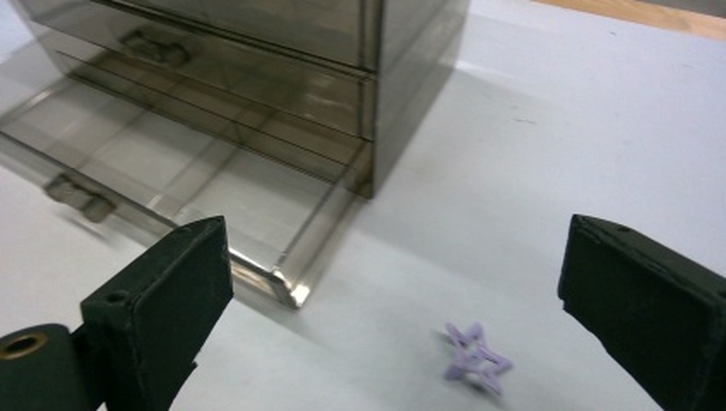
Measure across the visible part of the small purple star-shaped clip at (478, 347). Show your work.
True size ≈ 2.2 cm
Endpoints: (478, 324), (478, 382)
Size in pixels = 382 − 324 = 58 px
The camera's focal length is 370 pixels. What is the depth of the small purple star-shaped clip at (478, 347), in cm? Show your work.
Distance = focal length × true size / size in pixels = 370 × 2.2 / 58 = 14.0 cm
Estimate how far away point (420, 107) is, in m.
0.207
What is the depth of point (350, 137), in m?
0.163
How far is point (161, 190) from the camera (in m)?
0.193
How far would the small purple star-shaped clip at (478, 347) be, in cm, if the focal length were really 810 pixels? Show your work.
Distance = focal length × true size / size in pixels = 810 × 2.2 / 58 = 30.7 cm
